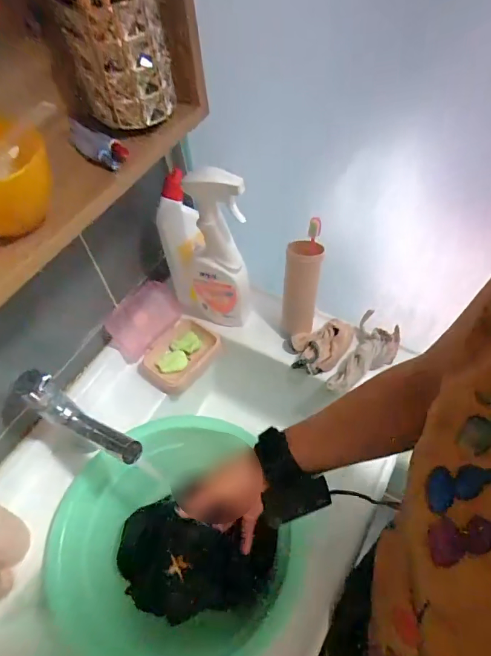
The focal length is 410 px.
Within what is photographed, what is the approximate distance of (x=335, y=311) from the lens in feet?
2.36

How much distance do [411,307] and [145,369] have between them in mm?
455

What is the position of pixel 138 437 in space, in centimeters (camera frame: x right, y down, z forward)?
(-16.1, 16.8, 61.5)

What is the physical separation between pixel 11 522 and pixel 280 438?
40.9 cm

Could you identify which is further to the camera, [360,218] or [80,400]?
[80,400]

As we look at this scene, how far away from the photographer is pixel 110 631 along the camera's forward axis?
20.16 inches

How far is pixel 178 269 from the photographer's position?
710mm

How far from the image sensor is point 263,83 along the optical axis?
476 mm

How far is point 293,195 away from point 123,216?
24.7 cm

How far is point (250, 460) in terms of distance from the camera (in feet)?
1.43

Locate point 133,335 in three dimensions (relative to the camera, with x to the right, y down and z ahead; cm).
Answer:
(-18.9, 1.6, 71.2)

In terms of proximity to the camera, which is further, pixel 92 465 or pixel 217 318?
pixel 217 318

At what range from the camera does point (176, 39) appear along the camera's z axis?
472mm

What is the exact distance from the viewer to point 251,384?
751mm

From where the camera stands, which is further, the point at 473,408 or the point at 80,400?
the point at 80,400

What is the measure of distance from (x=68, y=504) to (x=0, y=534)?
0.09 m

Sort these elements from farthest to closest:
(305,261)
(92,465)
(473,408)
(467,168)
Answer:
(305,261) > (92,465) > (467,168) > (473,408)

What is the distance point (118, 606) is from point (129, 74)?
647 mm

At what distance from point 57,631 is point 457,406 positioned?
0.57 metres

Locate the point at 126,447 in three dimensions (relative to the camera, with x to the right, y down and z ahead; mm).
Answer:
(-140, 142, 479)

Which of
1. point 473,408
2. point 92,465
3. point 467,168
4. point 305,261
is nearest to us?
point 473,408

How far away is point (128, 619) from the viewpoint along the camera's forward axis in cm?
53.1

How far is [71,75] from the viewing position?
0.44 m
